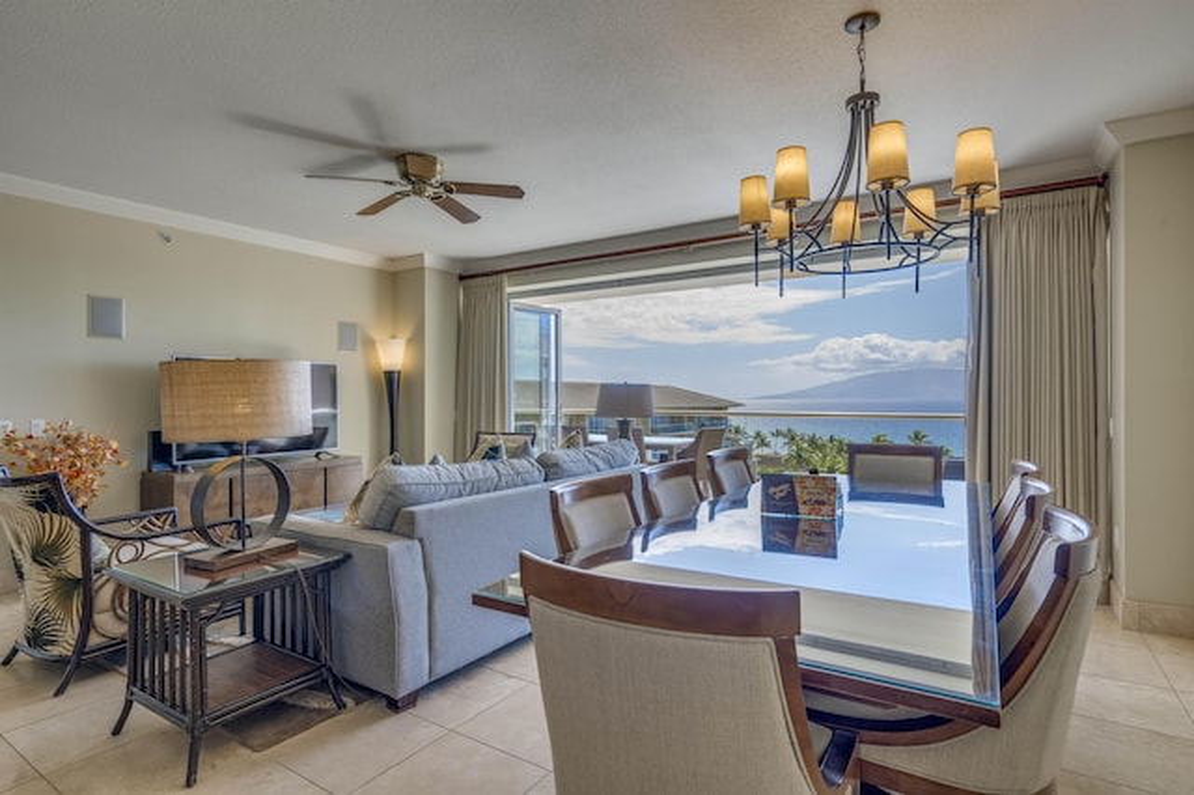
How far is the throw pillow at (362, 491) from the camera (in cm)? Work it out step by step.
Opposite edges: (398, 452), (345, 522)
Actual size ≈ 36.7 cm
Size in the image = sqrt((398 - 345)^2 + (522 - 452)^2) = 88 px
Focal length ≈ 640 px
Distance from the camera = focal length * actual size / size in the image = 640 * 36.7 / 88 = 266.9 cm
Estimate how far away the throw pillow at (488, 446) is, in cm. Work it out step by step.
Opposite edges: (467, 457), (505, 456)
Actual size ≈ 23.4 cm
Size in the image = sqrt((505 - 467)^2 + (457 - 456)^2) = 38 px
Distance from the camera = focal length * actual size / size in the image = 640 * 23.4 / 38 = 394.1 cm
